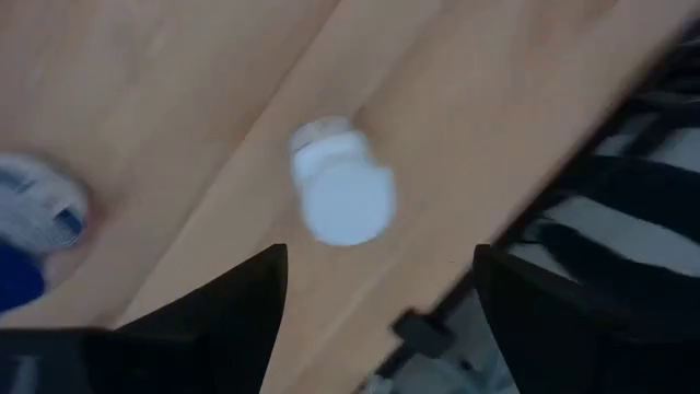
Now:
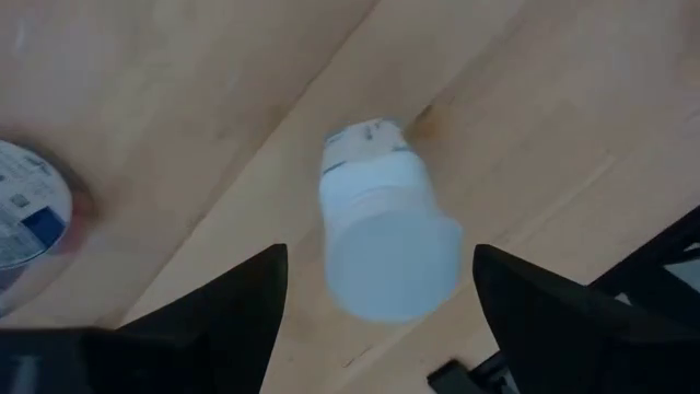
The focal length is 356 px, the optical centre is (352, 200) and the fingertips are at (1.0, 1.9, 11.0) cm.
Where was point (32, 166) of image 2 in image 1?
[48, 178]
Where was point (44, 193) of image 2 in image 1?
[61, 198]
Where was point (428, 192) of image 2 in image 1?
[369, 154]
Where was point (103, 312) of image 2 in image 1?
[109, 306]
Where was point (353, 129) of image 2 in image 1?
[311, 124]
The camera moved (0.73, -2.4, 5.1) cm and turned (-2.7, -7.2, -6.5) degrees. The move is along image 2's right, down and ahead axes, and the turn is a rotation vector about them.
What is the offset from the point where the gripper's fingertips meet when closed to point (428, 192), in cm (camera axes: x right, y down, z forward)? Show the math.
Match in image 1: (369, 154)
Lens distortion: small
Without the rotation = (369, 154) rotated by (2.7, 7.2, 6.5) degrees = (421, 141)
Disparity in y = 141 - 192 = -51 px
Pixels from centre = 141 - 200 = -59 px
Depth = (focal length * move down - pixels from centre * move ahead) / disparity = (356 * (-2.4) - (-59) * 5.1) / (-51) = (-854.4 - (-300.9)) / (-51) = -553.5 / (-51) = 10.9 cm
Right of the camera = (x - centre x) * depth / focal length = (428 - 352) * 10.9 / 356 = 2.3 cm
Down from the camera = (y - centre y) * depth / focal length = (192 - 200) * 10.9 / 356 = -0.2 cm
From the fingertips = (right, down, depth) - fingertips = (2.3, -0.2, 10.9) - (1.0, 1.9, 11.0) = (1.3, -2.1, -0.1) cm
Between the fingers? no
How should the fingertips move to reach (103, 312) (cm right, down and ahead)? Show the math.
Match in image 1: (109, 306)
Lens distortion: small
Without the rotation = (109, 306) rotated by (2.7, 7.2, 6.5) degrees = (163, 258)
Disparity in x = 163 - 103 = 60 px
Pixels from centre = 163 - 352 = -189 px
Depth = (focal length * move right - pixels from centre * move ahead) / disparity = (356 * 0.73 - (-189) * 5.1) / 60 = (259.88 - (-963.9)) / 60 = 1223.78 / 60 = 20.4 cm
Right of the camera ≈ -14.5 cm
Down from the camera ≈ 6.5 cm
From the fingertips = (right, down, depth) - fingertips = (-14.5, 6.5, 20.4) - (1.0, 1.9, 11.0) = (-15.5, 4.6, 9.4) cm
Between the fingers? no
